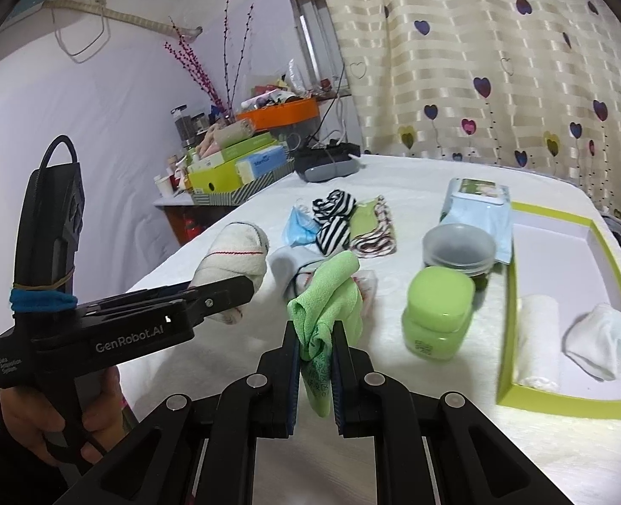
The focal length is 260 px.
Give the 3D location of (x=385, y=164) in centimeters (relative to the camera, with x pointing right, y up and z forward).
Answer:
(18.3, 21.6, 59.9)

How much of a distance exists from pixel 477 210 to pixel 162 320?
28.5 centimetres

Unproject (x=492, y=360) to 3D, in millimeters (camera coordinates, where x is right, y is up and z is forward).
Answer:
(146, -85, 159)

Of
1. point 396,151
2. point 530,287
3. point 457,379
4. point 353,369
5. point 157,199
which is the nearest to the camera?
point 353,369

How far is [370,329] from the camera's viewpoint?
22.3cm

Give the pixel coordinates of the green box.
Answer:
(568,399)

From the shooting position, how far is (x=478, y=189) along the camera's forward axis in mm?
257

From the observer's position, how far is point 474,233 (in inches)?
8.17

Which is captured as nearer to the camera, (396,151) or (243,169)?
(243,169)

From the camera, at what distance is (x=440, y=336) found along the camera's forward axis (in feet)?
0.519

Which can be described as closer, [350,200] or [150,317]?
[150,317]

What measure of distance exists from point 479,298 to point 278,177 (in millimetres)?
634

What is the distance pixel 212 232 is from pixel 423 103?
66.1cm

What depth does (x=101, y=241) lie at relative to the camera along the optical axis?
89.3 cm

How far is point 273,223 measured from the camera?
45.9 centimetres

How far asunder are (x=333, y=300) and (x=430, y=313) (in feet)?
0.250

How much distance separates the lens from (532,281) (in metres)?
0.204

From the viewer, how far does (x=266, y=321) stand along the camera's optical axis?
0.262 m
